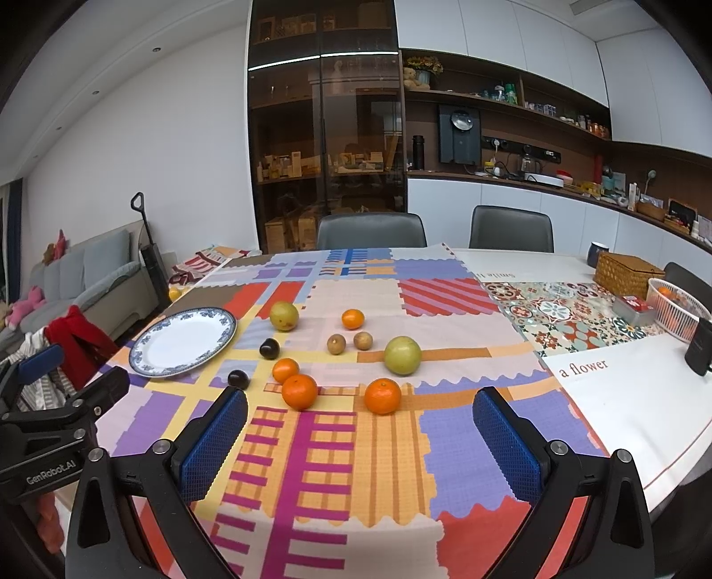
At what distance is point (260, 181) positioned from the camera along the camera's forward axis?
1346 mm

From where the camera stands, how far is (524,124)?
1315 mm

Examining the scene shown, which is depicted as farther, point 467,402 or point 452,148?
point 452,148

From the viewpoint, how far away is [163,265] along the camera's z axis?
1753mm

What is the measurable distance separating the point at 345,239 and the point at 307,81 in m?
1.020

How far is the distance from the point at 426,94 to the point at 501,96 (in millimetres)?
511

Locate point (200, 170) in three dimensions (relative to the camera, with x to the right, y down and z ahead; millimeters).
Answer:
(-1126, -959, 1520)

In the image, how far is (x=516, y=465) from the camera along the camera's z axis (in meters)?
0.065

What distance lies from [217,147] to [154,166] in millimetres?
617

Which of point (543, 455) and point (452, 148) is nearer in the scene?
point (543, 455)

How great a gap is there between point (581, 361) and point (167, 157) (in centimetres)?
243.3

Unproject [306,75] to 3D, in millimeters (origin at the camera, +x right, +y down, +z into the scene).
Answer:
(-289, -1241, 1057)

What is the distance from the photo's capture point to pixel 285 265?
2.448ft

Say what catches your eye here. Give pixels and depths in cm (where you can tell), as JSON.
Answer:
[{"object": "blue-rimmed white plate", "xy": [184, 342], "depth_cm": 40.6}, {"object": "white basket", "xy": [679, 307]}, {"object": "black mug", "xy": [702, 350]}, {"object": "wicker box", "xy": [628, 273]}]

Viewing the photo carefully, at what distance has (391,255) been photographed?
0.784 meters

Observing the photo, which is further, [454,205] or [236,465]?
[454,205]

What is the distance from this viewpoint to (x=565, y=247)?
4.225ft

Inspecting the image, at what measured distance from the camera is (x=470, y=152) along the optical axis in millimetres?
1401
